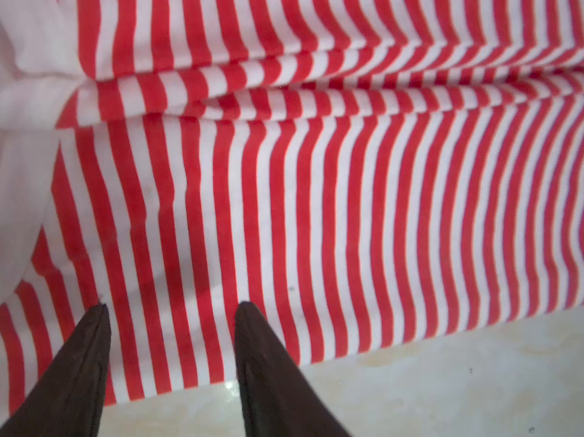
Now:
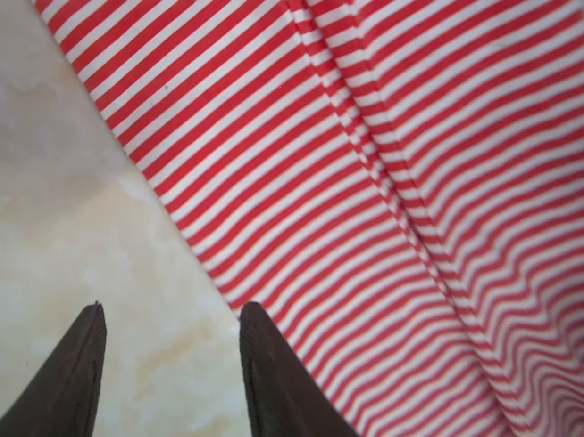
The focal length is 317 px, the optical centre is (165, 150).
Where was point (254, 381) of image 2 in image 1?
on the gripper
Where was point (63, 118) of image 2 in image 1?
out of view
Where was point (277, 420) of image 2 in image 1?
on the gripper
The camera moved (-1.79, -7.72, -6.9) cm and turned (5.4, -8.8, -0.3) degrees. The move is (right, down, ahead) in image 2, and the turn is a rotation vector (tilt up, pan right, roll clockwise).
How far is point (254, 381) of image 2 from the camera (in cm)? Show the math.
Match in image 1: it moves with the camera, so can't triangulate
Estimated depth ≈ 8.2 cm
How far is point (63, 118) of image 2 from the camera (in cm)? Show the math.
Match in image 1: out of view, so can't triangulate
Estimated depth ≈ 14.7 cm
